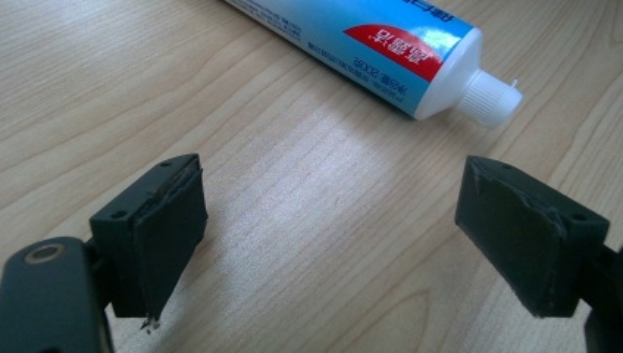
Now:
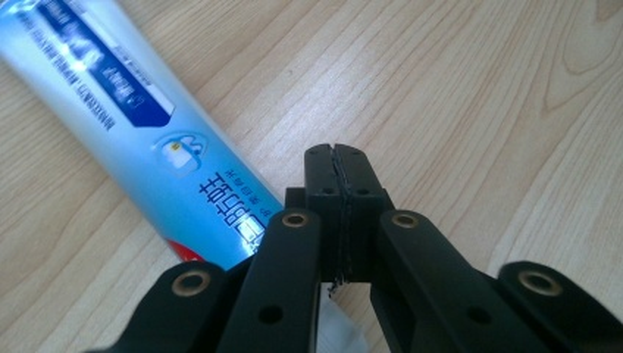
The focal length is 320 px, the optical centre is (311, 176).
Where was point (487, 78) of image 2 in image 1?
[558, 15]
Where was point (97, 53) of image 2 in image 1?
out of view
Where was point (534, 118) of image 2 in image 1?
[603, 46]
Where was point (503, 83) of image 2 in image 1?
[573, 19]
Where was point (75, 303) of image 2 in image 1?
[213, 112]
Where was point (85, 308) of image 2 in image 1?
[222, 116]
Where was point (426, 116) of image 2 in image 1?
[508, 32]
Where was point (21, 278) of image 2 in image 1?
[170, 88]
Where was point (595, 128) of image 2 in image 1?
out of view
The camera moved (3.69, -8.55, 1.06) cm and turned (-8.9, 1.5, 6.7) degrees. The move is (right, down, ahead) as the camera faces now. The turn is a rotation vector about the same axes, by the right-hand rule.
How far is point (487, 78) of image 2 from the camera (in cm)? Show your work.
In image 1: (558, 15)
Lens distortion: small
Corrected for the turn = (558, 15) rotated by (8.9, -1.5, -6.7) degrees = (545, -80)
Parallax in y = -80 − 78 = -158 px
Pixels from centre = -80 − 176 = -256 px
Depth = (focal length × move down − pixels from centre × move ahead) ÷ parallax = (320 × (-8.55) − (-256) × 1.06) ÷ (-158) = (-2736 − (-271.36)) ÷ (-158) = -2464.64 ÷ (-158) = 15.6 cm
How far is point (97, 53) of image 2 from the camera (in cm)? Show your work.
In image 1: out of view, so can't triangulate
Depth ≈ 10.8 cm
